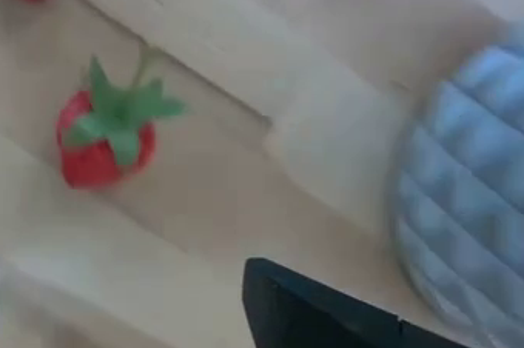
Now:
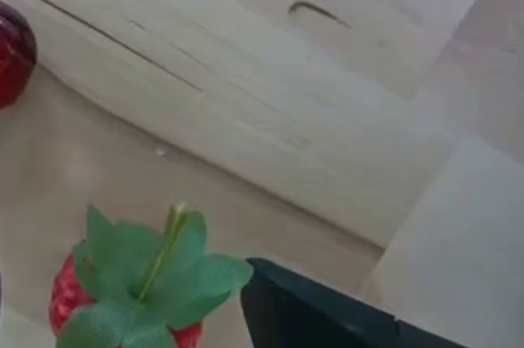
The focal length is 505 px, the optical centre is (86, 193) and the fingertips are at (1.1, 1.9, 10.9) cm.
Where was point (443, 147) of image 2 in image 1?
[313, 60]
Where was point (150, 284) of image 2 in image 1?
[126, 105]
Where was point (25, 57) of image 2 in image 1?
out of view
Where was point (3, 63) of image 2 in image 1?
out of view
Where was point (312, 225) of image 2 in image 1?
[227, 101]
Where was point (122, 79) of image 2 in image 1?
out of view
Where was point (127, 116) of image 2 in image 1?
[114, 16]
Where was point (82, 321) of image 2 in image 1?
[80, 124]
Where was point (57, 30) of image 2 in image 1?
out of view
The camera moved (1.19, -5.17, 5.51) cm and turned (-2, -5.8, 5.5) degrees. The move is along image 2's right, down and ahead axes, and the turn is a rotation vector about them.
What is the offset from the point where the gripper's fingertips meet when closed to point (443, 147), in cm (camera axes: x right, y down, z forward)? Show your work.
Same point in image 1: (313, 60)
Lens distortion: small
Without the rotation = (313, 60) rotated by (2, 5.8, -5.5) degrees = (365, 8)
Shift in y = 8 - 147 = -139 px
Pixels from centre = 8 - 193 = -185 px
Depth = (focal length · move down - pixels from centre · move ahead) / shift = (505 · (-5.17) - (-185) · 5.51) / (-139) = (-2610.85 - (-1019.35)) / (-139) = -1591.5 / (-139) = 11.4 cm
Right of the camera ≈ 8.2 cm
Down from the camera ≈ -1.1 cm
From the fingertips = (right, down, depth) - fingertips = (8.2, -1.1, 11.4) - (1.1, 1.9, 10.9) = (7.1, -3.0, 0.5) cm
Between the fingers? no
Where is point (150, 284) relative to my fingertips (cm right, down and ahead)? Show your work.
Same point in image 1: (126, 105)
Lens distortion: small
Without the rotation = (126, 105) rotated by (2, 5.8, -5.5) degrees = (169, 80)
Shift in y = 80 - 284 = -204 px
Pixels from centre = 80 - 193 = -113 px
Depth = (focal length · move down - pixels from centre · move ahead) / shift = (505 · (-5.17) - (-113) · 5.51) / (-204) = (-2610.85 - (-622.63)) / (-204) = -1988.22 / (-204) = 9.7 cm
Right of the camera = (x - centre x) · depth / focal length = (150 - 86) · 9.7 / 505 = 1.2 cm
Down from the camera = (y - centre y) · depth / focal length = (284 - 193) · 9.7 / 505 = 1.7 cm
From the fingertips = (right, down, depth) - fingertips = (1.2, 1.7, 9.7) - (1.1, 1.9, 10.9) = (0.1, -0.2, -1.2) cm
Between the fingers? yes
